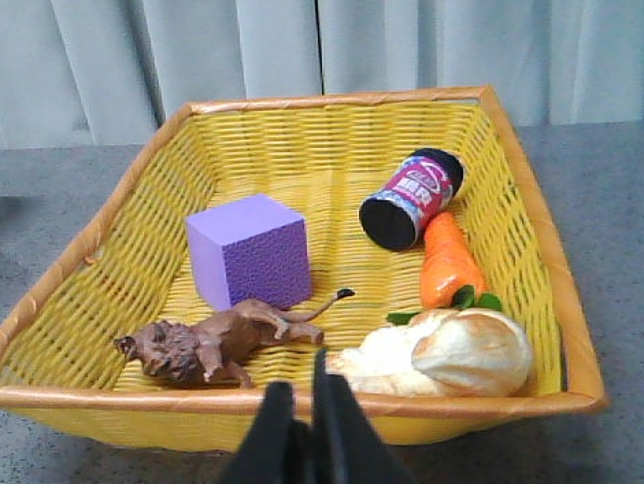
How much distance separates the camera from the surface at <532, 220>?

0.398 meters.

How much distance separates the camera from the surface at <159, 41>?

0.724 meters.

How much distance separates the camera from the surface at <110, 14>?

0.712 meters.

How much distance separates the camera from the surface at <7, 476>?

0.345 meters.

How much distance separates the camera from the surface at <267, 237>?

0.417 meters.

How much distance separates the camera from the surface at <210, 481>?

0.332 meters.

